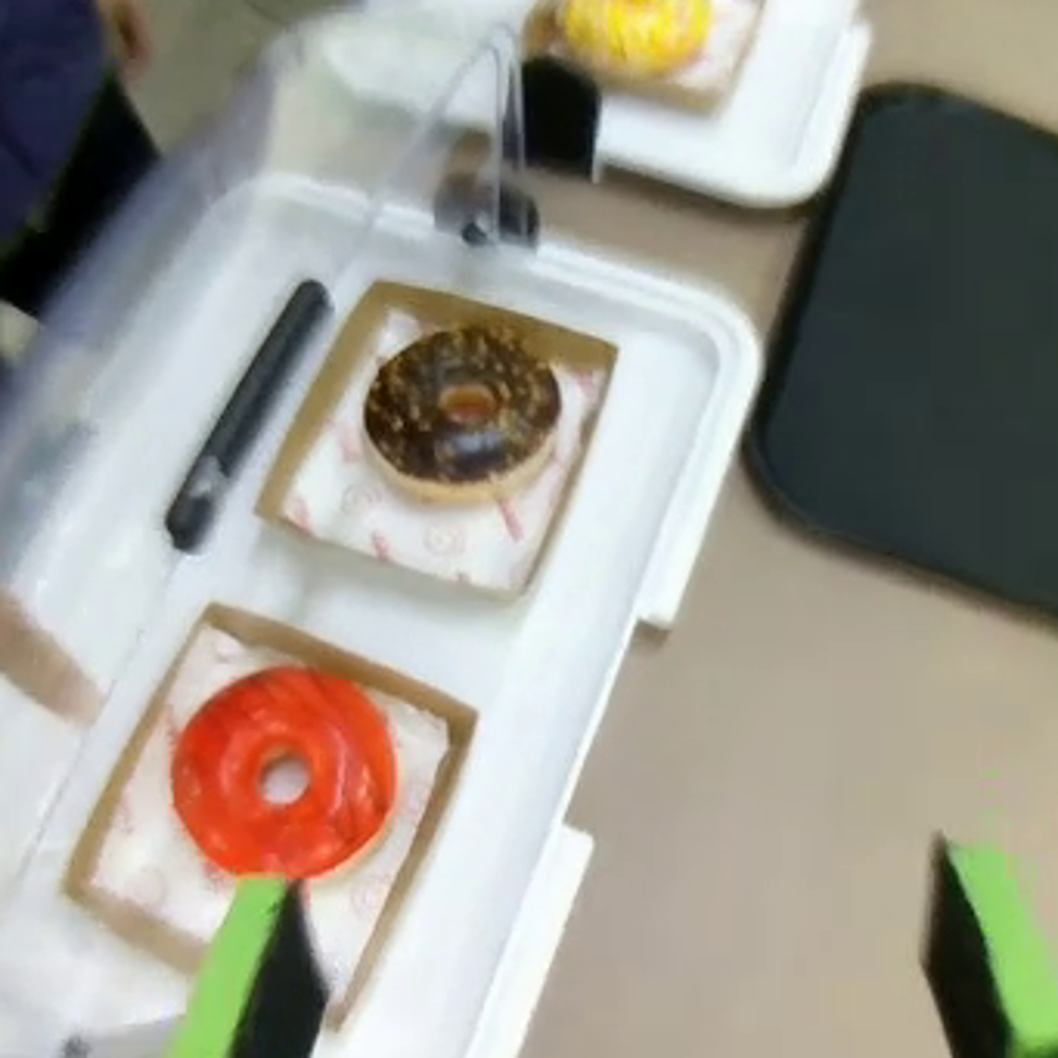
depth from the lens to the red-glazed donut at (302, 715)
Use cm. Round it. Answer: 44 cm.
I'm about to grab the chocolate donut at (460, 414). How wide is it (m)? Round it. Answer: 0.09 m.
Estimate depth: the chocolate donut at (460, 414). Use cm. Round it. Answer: 52 cm.
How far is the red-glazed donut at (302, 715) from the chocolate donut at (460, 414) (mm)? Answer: 161 mm.
